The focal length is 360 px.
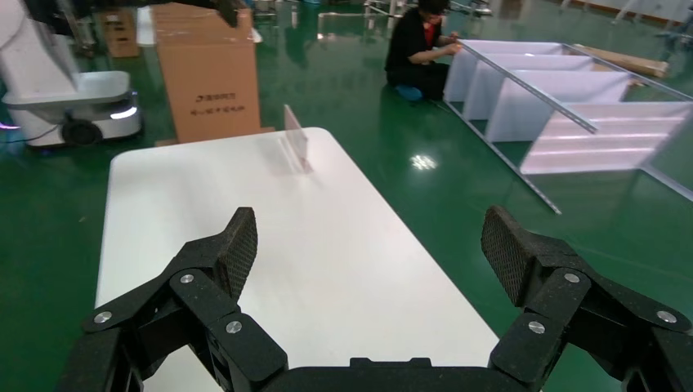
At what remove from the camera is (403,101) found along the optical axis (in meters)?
2.75

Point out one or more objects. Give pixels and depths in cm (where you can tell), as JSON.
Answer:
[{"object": "small clear stand", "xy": [295, 147]}, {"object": "tall carton", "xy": [207, 69], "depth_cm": 153.7}]

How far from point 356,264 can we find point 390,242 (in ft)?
0.28

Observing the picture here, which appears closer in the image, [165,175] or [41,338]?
[165,175]

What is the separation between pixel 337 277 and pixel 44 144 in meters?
2.14

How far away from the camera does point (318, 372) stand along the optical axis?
6.8 centimetres

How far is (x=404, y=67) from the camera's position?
9.153ft

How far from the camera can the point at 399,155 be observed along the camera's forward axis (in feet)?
7.11

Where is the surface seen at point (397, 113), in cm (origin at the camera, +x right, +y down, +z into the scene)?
(35.6, -63.3, 260.2)

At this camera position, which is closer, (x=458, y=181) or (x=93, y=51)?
(x=458, y=181)

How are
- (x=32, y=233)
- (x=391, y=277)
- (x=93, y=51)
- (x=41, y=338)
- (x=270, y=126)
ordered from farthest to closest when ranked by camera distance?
(x=93, y=51) → (x=270, y=126) → (x=32, y=233) → (x=41, y=338) → (x=391, y=277)

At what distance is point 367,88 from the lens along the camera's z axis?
114.92 inches

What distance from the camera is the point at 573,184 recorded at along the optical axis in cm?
200.1

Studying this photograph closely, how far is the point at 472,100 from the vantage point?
2488 millimetres

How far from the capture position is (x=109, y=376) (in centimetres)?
7.2

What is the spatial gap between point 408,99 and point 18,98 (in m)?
2.37

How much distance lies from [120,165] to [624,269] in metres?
1.94

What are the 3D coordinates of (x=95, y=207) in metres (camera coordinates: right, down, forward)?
(-1.163, 0.037, 1.621)
